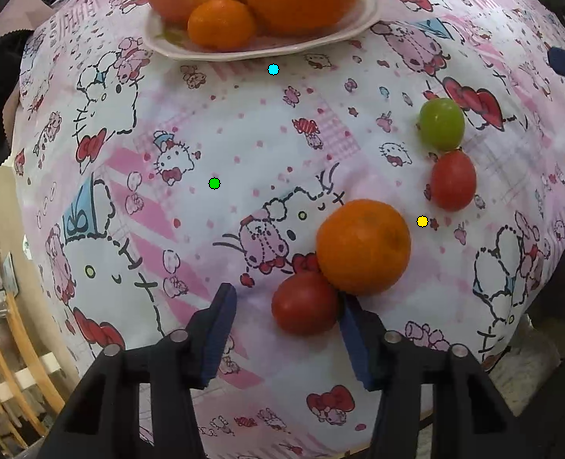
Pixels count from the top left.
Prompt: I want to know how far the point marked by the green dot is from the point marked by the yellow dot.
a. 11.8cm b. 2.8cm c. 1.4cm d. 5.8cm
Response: a

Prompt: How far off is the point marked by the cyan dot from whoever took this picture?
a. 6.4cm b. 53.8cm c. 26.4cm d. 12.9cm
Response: d

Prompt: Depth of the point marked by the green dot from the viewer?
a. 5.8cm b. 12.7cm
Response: b

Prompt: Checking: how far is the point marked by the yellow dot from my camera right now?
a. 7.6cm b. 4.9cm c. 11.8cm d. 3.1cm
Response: c

